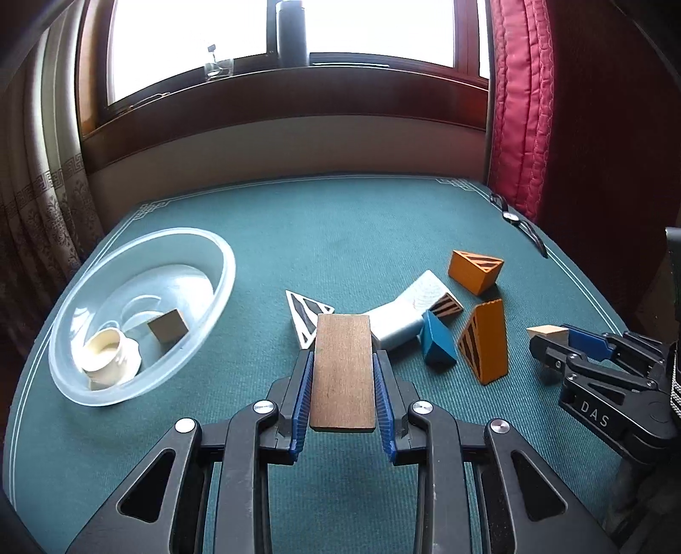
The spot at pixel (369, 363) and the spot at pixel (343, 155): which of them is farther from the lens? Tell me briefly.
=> the spot at pixel (343, 155)
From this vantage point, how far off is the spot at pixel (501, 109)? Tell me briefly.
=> 35.1 centimetres, roughly.
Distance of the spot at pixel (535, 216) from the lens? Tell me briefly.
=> Roughly 35.5 centimetres from the viewpoint.
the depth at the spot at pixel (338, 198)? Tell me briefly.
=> 38.7 centimetres.
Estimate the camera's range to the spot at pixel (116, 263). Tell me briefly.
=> Looks like 23.0 centimetres.
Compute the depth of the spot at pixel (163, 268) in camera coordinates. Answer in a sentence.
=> It's 25.8 centimetres away.
